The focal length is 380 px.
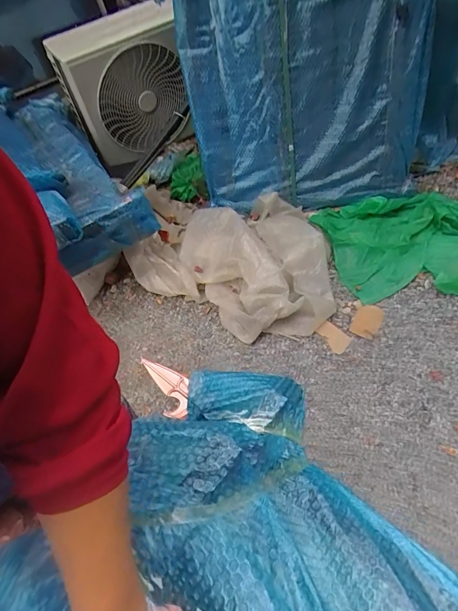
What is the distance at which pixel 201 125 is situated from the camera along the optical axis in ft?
4.391

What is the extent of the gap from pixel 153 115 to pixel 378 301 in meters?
1.139

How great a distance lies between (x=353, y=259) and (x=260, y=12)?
0.852 meters

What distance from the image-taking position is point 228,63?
116.9 centimetres

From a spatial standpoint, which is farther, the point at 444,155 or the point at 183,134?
the point at 444,155

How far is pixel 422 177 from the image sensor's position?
166.5 centimetres

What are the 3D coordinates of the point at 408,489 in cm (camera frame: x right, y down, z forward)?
(49.9, 51.4, 105.3)

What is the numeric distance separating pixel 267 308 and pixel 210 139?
2.119ft

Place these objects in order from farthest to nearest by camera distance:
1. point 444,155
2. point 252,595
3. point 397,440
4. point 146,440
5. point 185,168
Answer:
point 444,155, point 185,168, point 397,440, point 146,440, point 252,595

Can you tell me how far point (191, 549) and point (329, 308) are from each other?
3.364 feet

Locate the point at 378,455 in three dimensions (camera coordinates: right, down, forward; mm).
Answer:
(436, 436, 1098)

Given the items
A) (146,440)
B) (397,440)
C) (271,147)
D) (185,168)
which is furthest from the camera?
(185,168)

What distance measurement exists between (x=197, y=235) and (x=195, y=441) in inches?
42.74

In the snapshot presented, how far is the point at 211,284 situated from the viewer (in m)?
1.381

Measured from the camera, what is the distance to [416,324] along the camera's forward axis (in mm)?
1300

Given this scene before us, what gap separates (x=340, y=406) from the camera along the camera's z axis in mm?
1186

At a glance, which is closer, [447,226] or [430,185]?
[447,226]

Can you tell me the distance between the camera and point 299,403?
59.4 centimetres

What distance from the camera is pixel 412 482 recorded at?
41.78 inches

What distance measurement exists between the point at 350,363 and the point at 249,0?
1.119 metres

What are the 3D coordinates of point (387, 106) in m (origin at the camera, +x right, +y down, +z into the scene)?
(0.605, -0.761, 1.446)

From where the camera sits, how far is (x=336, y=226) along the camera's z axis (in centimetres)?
150.6

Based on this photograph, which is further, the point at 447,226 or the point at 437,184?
the point at 437,184
